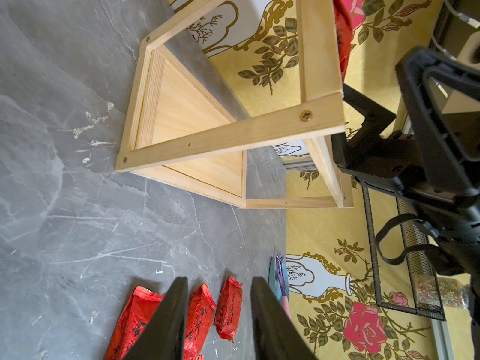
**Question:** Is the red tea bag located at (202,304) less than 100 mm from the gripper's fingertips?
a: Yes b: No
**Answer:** b

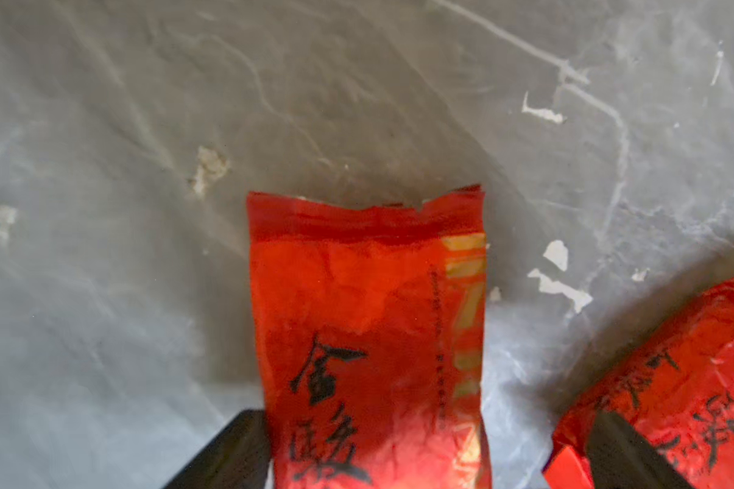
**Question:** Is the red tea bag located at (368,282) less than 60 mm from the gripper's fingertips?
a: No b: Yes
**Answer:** b

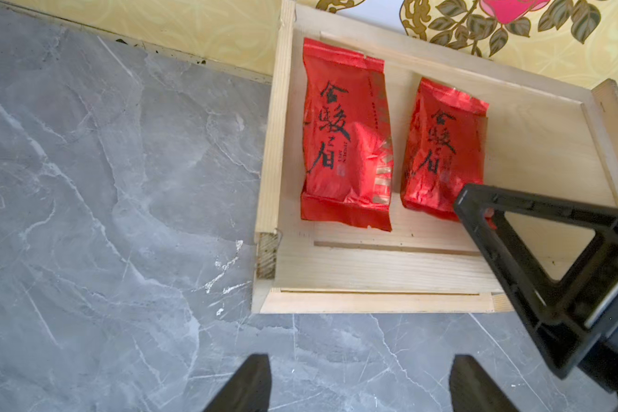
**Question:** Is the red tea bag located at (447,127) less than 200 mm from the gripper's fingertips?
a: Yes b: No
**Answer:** a

